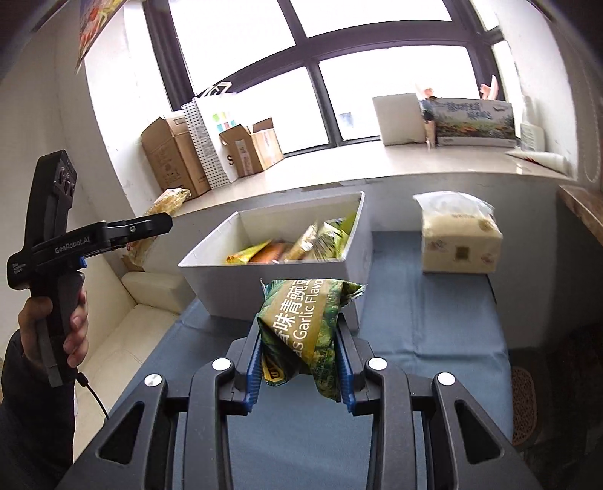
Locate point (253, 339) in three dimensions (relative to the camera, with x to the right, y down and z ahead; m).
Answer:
(-0.018, 0.033, 0.092)

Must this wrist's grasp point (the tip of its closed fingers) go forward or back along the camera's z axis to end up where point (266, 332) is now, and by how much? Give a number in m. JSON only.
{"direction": "back", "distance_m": 0.029}

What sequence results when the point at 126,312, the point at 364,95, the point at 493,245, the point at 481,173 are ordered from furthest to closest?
the point at 126,312 → the point at 364,95 → the point at 481,173 → the point at 493,245

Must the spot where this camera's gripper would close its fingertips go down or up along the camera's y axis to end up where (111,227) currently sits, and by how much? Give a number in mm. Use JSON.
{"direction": "up", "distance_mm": 62}

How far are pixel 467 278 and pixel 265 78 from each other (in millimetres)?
1078

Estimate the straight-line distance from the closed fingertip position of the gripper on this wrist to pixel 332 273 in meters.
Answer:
0.130

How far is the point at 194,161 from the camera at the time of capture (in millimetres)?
819

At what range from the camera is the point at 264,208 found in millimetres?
476

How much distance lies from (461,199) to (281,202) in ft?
1.257

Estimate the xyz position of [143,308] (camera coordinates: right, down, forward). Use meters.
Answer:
(-0.839, 0.257, 1.044)

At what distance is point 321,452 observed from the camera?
177mm

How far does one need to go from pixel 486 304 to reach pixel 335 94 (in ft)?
3.108

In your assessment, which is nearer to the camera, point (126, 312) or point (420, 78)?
point (420, 78)

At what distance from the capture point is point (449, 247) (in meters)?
0.296

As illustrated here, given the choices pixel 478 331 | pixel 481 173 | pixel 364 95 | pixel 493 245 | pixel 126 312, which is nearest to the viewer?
pixel 478 331

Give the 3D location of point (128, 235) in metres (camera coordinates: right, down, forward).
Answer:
(-0.136, -0.021, 0.150)

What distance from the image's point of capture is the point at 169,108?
927mm

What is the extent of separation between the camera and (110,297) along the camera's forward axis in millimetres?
988

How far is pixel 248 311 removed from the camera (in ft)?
1.177

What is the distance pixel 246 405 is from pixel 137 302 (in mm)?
1470

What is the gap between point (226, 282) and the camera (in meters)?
0.331

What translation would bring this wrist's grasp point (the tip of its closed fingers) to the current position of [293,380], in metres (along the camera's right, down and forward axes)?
(-0.006, 0.113, 0.136)

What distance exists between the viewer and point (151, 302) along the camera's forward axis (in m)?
1.027

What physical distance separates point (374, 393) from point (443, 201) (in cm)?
33.9

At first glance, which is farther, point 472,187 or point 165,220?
point 472,187

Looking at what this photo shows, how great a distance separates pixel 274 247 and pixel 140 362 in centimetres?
76.6

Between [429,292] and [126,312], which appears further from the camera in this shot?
[126,312]
